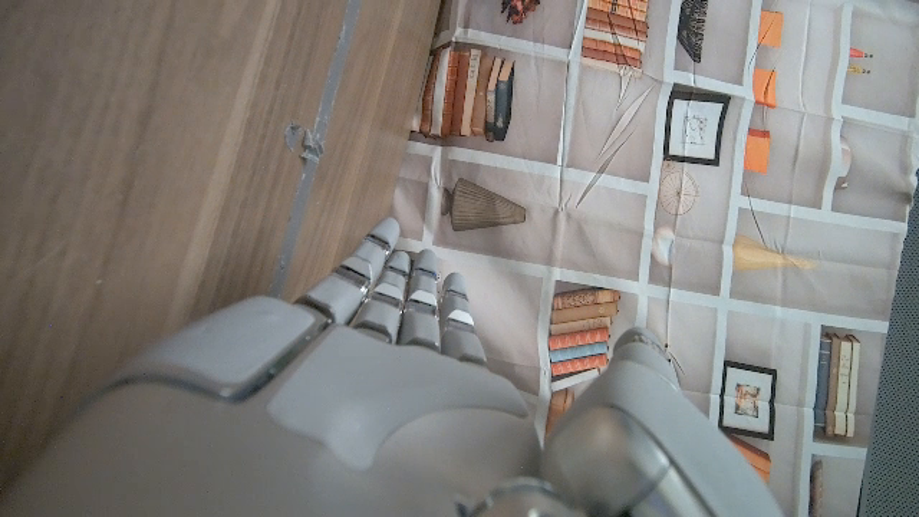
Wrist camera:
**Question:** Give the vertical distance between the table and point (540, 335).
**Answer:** 27.7 centimetres

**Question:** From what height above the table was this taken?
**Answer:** 12.6 centimetres

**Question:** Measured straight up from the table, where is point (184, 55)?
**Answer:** 0.0 centimetres

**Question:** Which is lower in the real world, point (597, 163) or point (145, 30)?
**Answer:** point (145, 30)

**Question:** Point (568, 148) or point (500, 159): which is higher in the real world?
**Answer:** point (568, 148)

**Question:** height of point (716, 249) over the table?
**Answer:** 53.0 centimetres

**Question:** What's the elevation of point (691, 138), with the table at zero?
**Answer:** 44.7 centimetres

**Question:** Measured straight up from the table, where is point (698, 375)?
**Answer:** 54.7 centimetres

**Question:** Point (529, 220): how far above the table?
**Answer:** 21.9 centimetres

